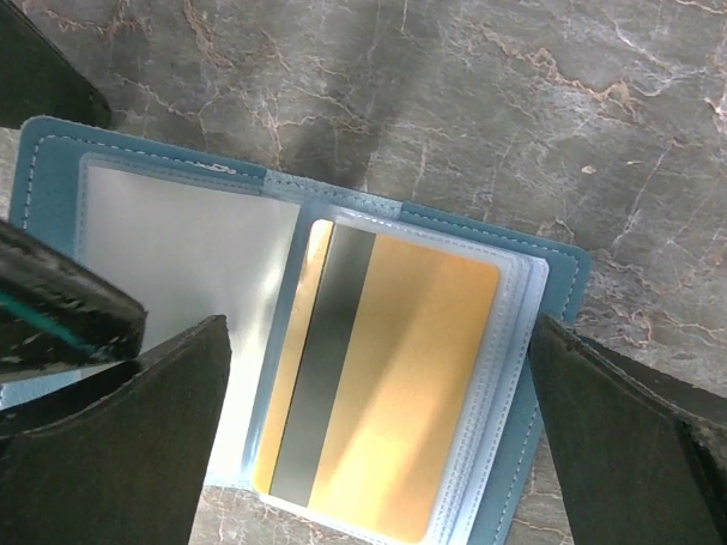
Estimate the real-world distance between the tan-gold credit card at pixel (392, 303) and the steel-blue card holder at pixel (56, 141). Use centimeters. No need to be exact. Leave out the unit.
9
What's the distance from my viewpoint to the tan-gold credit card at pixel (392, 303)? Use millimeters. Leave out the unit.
145
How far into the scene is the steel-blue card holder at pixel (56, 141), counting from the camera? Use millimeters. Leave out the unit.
116
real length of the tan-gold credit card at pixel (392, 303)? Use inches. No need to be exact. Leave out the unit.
3
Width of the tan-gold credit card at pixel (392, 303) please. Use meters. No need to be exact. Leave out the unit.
0.05
